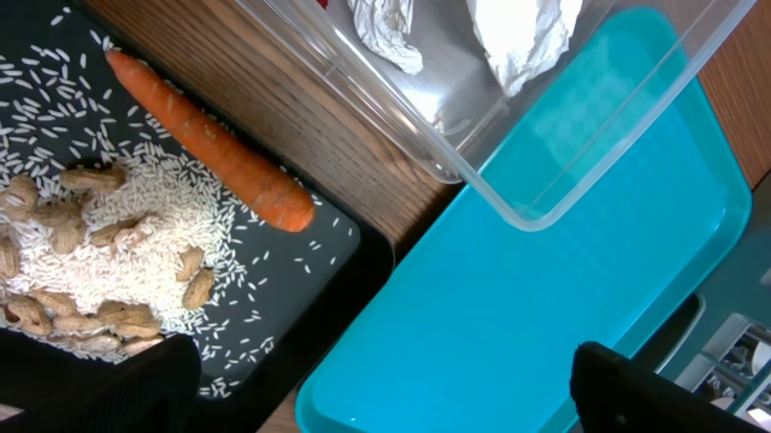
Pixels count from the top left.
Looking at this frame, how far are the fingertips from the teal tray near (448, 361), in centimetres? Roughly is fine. 27
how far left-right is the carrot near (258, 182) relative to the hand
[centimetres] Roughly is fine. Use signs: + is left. +7
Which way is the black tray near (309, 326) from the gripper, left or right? left
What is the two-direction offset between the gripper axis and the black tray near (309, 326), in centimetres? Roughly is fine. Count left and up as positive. +5, -12
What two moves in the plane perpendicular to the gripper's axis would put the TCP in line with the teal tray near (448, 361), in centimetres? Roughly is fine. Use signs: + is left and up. -5, -19
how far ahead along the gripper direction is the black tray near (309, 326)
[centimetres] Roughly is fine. 14
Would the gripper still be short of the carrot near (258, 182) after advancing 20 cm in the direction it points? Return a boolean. False
